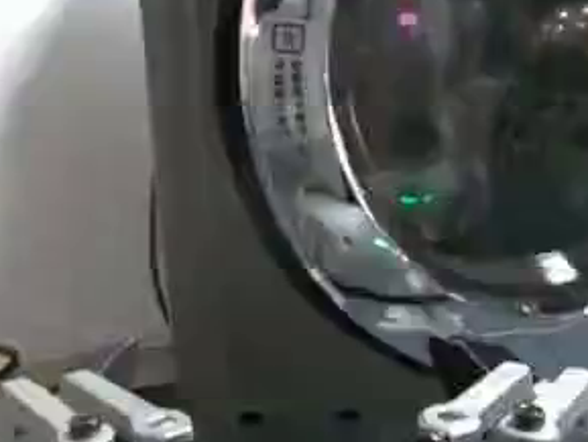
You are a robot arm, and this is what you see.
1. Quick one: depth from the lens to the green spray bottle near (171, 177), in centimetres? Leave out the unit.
Not in frame
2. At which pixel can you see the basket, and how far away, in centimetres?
No basket in view
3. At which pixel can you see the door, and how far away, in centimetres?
(544, 58), 60 centimetres
